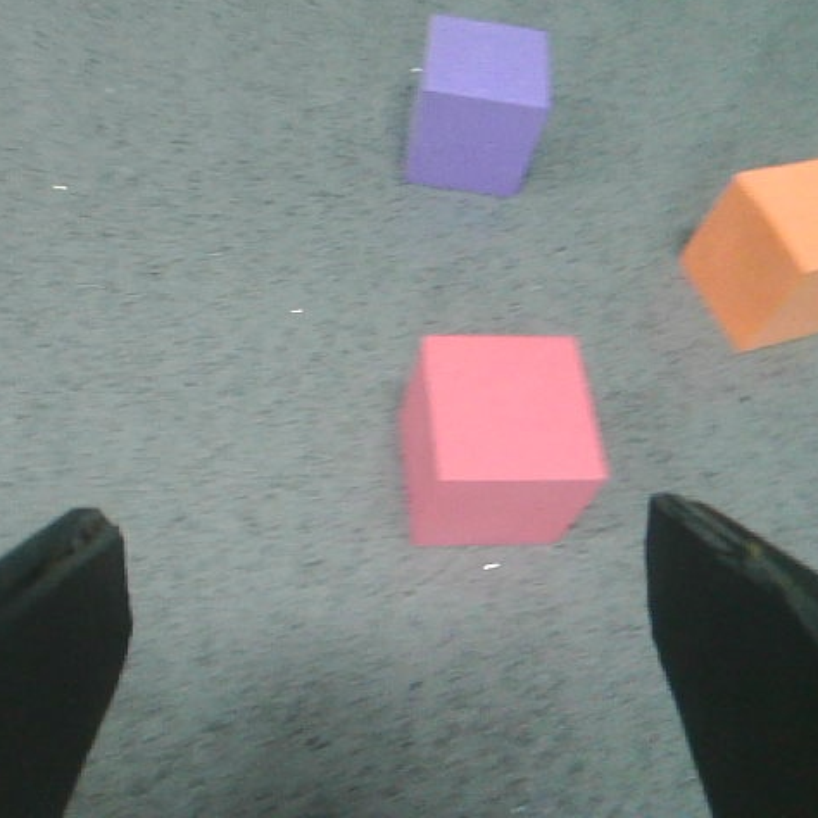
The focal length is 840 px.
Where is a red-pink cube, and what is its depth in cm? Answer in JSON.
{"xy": [506, 463], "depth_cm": 29.1}
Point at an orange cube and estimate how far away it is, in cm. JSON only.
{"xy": [798, 240], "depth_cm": 37.0}
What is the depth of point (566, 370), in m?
0.315
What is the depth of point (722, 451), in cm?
37.9
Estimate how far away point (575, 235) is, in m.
0.440
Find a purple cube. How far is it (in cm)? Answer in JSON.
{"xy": [482, 100], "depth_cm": 39.9}
